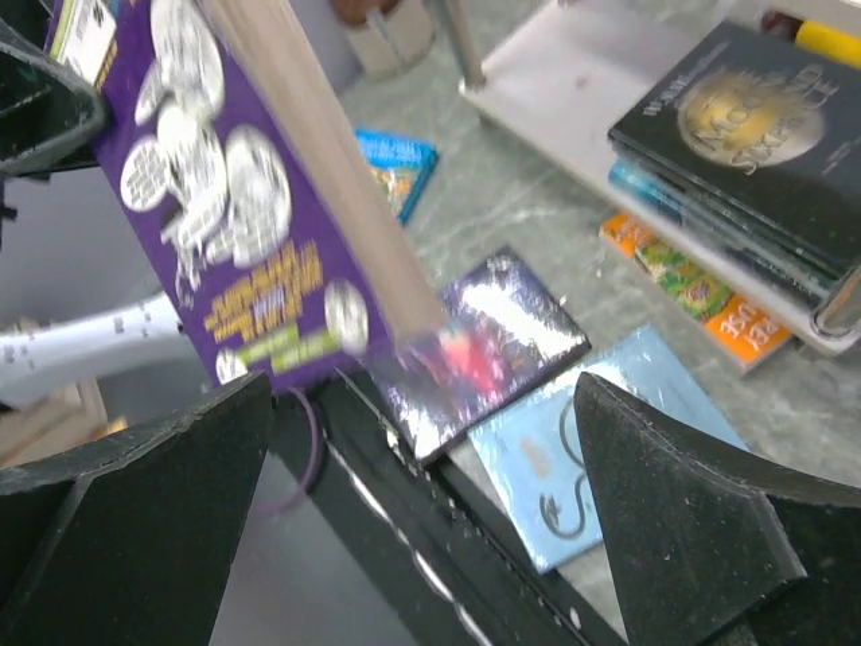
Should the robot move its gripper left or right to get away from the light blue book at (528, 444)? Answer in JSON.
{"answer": "left"}
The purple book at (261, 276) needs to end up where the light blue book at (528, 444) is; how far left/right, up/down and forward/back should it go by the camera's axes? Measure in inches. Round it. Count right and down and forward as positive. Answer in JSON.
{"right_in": 6, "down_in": 6, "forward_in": 12}
